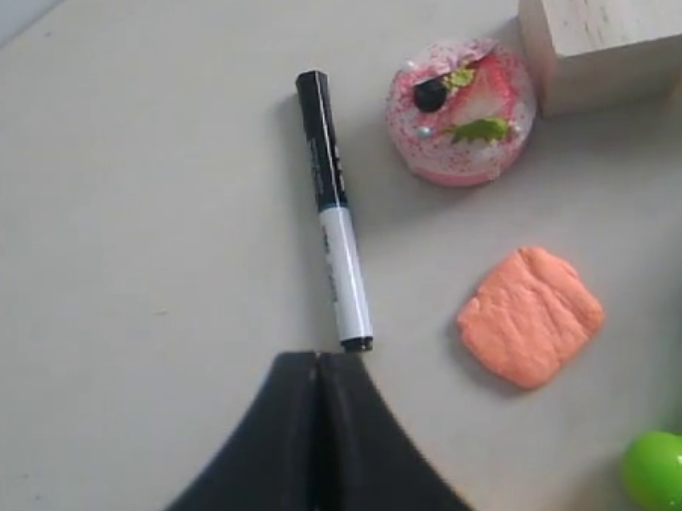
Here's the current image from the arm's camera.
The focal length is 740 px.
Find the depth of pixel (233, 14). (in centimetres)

roughly 40.7 centimetres

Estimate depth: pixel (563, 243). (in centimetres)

roughly 34.7 centimetres

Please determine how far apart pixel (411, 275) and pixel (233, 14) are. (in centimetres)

roughly 17.9 centimetres

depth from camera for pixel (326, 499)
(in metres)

roughly 0.097 metres

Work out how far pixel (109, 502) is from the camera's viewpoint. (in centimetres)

roughly 35.3 centimetres

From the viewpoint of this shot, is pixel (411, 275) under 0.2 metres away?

no

